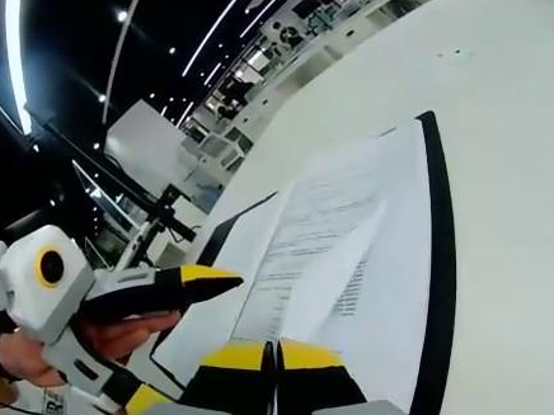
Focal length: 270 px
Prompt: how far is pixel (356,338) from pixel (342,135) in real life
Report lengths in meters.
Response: 0.319

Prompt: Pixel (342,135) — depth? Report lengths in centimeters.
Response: 39.3

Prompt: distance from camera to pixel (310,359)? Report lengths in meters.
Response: 0.084

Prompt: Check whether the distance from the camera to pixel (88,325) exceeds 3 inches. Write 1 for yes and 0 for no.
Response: 1

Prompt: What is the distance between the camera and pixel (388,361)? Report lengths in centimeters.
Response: 11.4

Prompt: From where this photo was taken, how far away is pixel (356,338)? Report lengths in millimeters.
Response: 141

